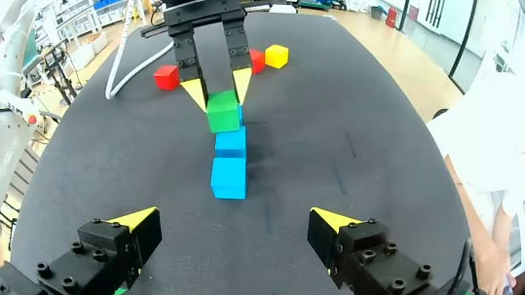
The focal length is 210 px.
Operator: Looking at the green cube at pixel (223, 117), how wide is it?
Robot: approx. 30 millimeters
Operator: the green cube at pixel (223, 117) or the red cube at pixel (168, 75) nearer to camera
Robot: the green cube
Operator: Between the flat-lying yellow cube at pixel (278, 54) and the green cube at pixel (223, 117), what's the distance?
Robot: approx. 196 millimeters
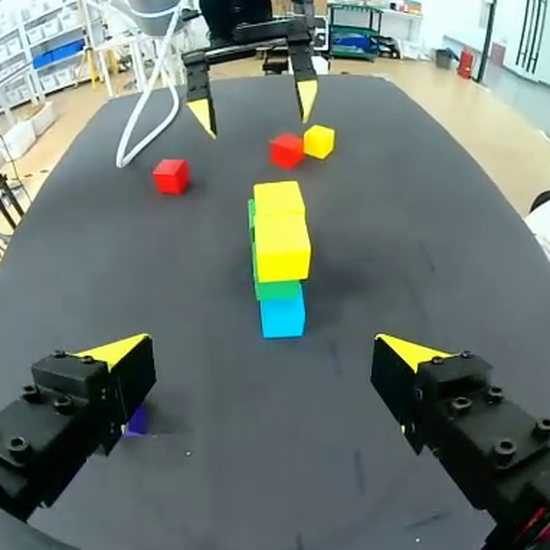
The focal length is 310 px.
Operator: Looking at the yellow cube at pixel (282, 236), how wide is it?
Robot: approx. 30 millimeters
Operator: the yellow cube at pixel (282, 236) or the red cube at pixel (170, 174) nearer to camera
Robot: the yellow cube
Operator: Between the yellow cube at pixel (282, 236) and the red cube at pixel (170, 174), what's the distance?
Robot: approx. 202 millimeters
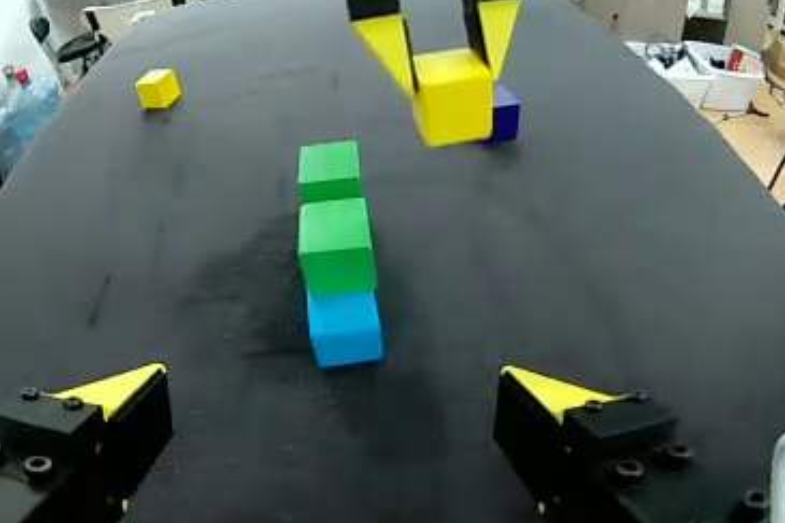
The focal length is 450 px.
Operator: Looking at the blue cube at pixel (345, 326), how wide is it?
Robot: approx. 30 millimeters
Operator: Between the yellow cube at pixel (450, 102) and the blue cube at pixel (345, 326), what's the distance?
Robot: approx. 104 millimeters
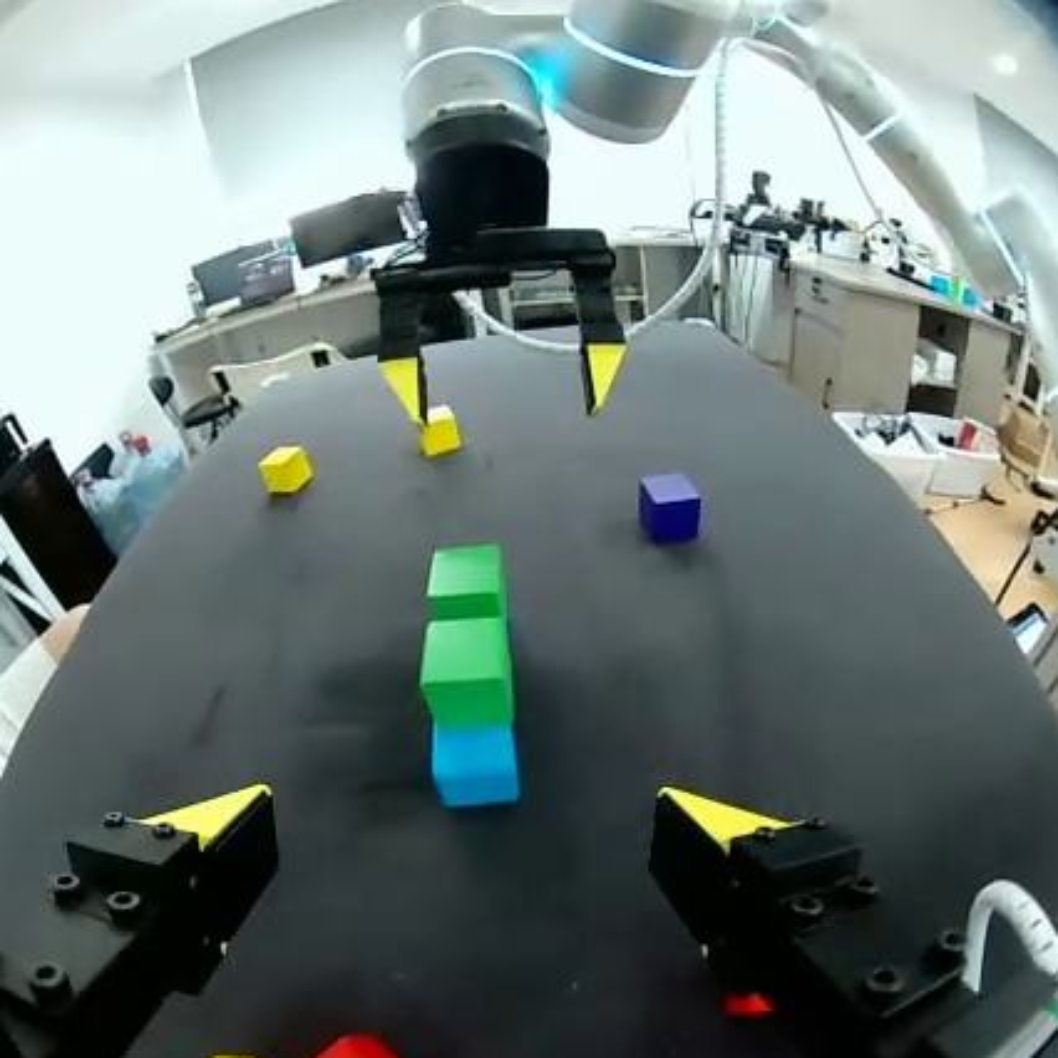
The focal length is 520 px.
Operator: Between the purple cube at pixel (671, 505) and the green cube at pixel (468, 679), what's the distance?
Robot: approx. 180 millimeters
